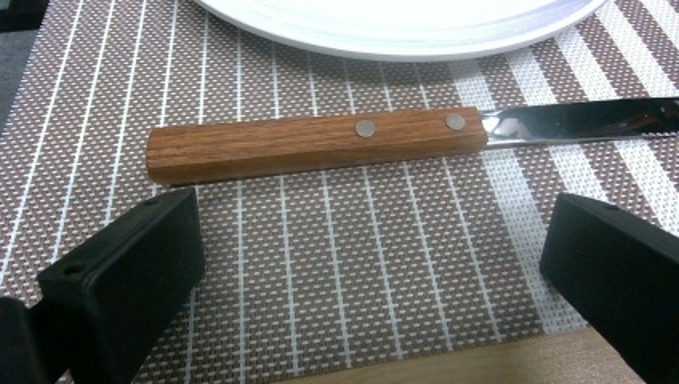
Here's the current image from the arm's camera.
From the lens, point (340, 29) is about 0.115 m away.
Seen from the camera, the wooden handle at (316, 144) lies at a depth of 0.097 m.
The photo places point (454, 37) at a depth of 0.112 m.
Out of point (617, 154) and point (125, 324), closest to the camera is point (125, 324).
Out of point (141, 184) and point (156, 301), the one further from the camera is point (141, 184).
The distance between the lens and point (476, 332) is 0.087 m.
